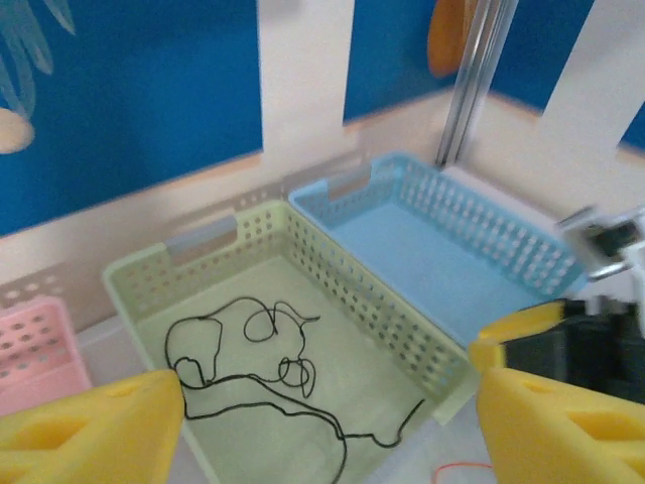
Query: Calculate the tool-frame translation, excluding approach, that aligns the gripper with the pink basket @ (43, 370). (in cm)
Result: 26 centimetres left, 20 centimetres down.
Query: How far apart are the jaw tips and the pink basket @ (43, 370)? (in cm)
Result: About 39 centimetres.
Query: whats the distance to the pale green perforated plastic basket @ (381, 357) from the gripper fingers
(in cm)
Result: About 33 centimetres.
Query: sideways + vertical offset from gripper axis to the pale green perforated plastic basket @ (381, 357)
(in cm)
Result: 6 centimetres right, 21 centimetres down.
